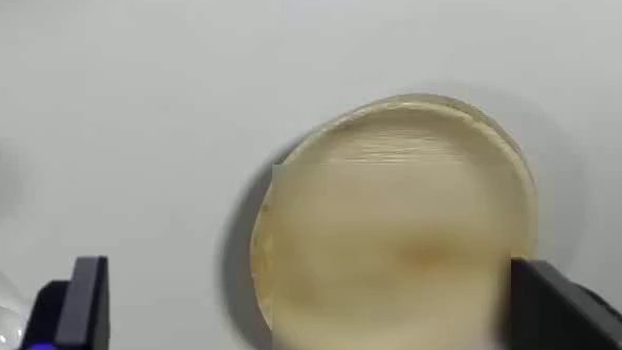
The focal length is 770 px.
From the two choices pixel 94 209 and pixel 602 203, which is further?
pixel 602 203

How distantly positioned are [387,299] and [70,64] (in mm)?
337

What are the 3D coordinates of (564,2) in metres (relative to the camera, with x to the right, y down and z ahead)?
(0.194, -0.134, 0.651)

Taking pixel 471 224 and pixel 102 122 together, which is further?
pixel 471 224

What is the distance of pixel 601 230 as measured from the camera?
73.2 cm

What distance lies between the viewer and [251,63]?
2.006 ft

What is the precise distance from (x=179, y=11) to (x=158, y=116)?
0.279 feet

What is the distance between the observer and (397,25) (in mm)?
628

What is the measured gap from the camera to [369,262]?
0.673 meters

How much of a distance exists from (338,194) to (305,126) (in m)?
0.063

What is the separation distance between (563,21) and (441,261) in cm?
21.6

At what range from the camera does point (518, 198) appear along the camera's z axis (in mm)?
677

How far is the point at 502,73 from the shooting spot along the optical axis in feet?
2.168

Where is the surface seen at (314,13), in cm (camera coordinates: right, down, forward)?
(0.1, -12.5, 60.9)

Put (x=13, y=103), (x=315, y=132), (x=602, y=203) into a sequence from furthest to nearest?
1. (x=602, y=203)
2. (x=315, y=132)
3. (x=13, y=103)

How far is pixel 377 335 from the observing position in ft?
2.286

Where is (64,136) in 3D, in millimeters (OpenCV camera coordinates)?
(-197, -31, 596)

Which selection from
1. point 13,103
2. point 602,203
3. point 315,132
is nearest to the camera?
point 13,103

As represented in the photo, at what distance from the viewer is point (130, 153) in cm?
61.3

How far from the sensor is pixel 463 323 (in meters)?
0.714

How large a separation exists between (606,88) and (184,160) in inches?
13.79

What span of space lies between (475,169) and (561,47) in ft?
0.381

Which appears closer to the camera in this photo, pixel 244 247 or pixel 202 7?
pixel 202 7
